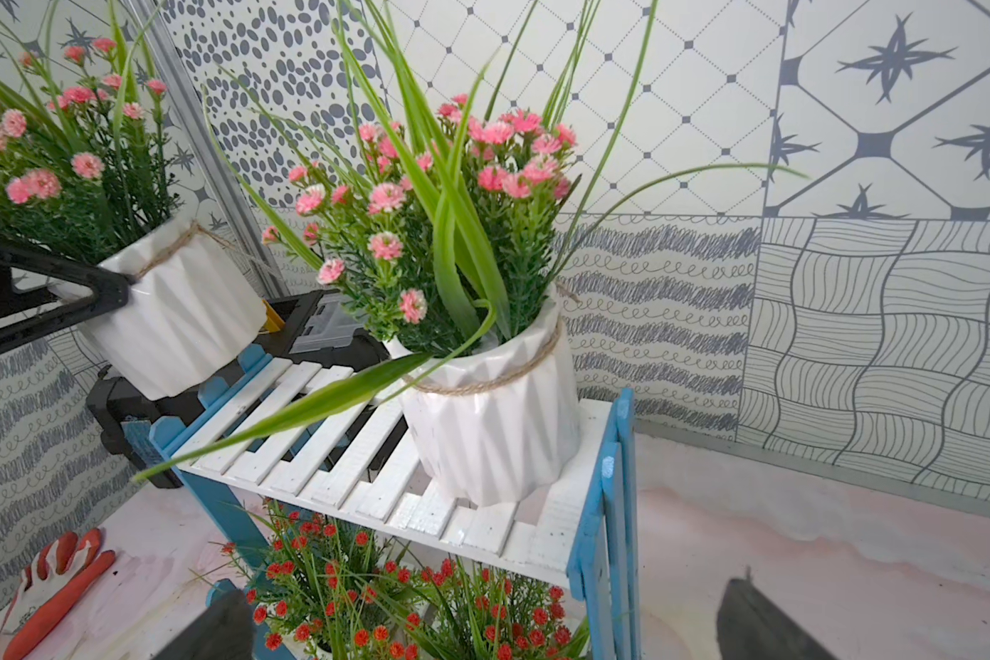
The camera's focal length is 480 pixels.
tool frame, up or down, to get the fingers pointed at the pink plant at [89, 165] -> Up
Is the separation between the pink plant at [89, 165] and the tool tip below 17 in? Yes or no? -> Yes
